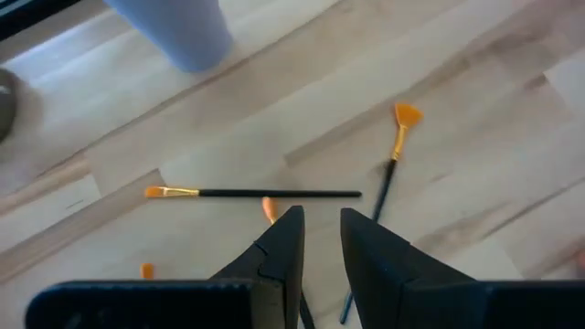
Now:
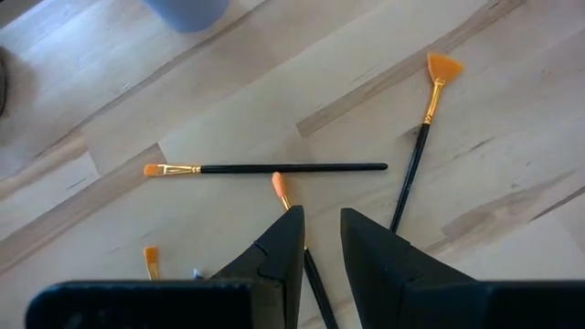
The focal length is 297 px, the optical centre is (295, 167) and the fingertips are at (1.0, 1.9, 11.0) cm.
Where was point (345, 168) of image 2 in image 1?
[325, 194]
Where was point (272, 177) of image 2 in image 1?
[263, 201]
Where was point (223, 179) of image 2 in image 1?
[218, 202]
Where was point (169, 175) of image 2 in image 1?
[169, 196]
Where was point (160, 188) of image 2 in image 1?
[159, 209]
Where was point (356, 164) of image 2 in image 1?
[335, 191]
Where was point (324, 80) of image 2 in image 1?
[309, 120]
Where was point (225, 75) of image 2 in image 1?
[223, 110]
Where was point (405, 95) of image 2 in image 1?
[376, 135]
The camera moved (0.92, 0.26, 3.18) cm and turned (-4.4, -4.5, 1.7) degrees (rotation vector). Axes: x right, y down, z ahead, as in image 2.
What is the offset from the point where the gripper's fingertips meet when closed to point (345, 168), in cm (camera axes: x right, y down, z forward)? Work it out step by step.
Same point in image 1: (325, 194)
Lens distortion: small
Corrected for the turn = (325, 194) rotated by (4.4, 4.5, -1.7) degrees = (349, 170)
Parallax in x = 349 - 345 = 4 px, too small to triangulate
Depth by eye ~ 20.1 cm
Right of the camera = (x - centre x) * depth / focal length = (345 - 295) * 20.1 / 297 = 3.4 cm
Down from the camera = (y - centre y) * depth / focal length = (168 - 167) * 20.1 / 297 = 0.1 cm
From the fingertips = (right, down, depth) - fingertips = (3.4, 0.1, 20.1) - (1.0, 1.9, 11.0) = (2.4, -1.8, 9.1) cm
If I closed now, would that point be between the fingertips? no
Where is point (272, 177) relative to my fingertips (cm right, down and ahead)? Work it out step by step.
Same point in image 1: (263, 201)
Lens distortion: small
Corrected for the turn = (263, 201) rotated by (4.4, 4.5, -1.7) degrees = (287, 179)
Parallax in x = 287 - 272 = 15 px
Pixels from centre = 287 - 295 = -8 px
Depth = (focal length * move right - pixels from centre * move ahead) / parallax = (297 * 0.92 - (-8) * 3.18) / 15 = (273.24 - (-25.44)) / 15 = 298.68 / 15 = 19.9 cm
Right of the camera = (x - centre x) * depth / focal length = (272 - 295) * 19.9 / 297 = -1.5 cm
Down from the camera = (y - centre y) * depth / focal length = (177 - 167) * 19.9 / 297 = 0.7 cm
From the fingertips = (right, down, depth) - fingertips = (-1.5, 0.7, 19.9) - (1.0, 1.9, 11.0) = (-2.5, -1.2, 8.9) cm
If I closed now, would that point be between the fingertips? no
